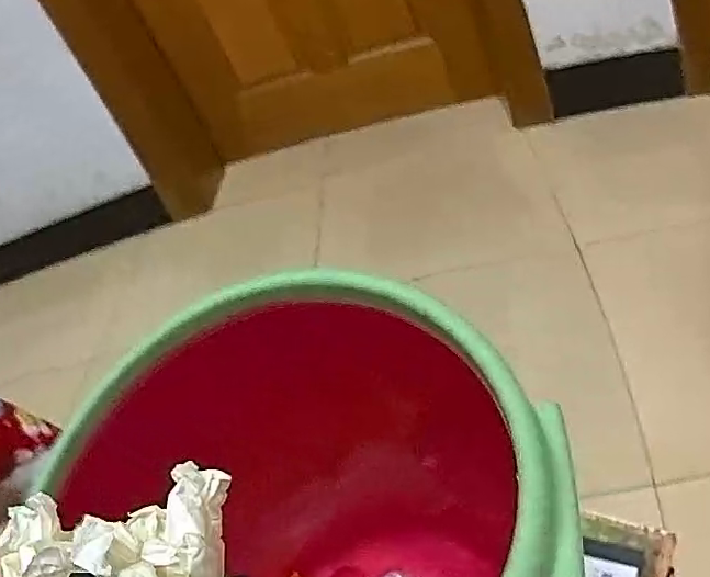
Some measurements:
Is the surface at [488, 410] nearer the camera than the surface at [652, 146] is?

Yes.

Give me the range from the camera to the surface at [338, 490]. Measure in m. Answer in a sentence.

The distance from the camera to the surface at [338, 490] comes out to 0.41 m.

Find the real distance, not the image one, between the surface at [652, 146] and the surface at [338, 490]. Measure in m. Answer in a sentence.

The distance separating the surface at [652, 146] and the surface at [338, 490] is roughly 1.20 m.

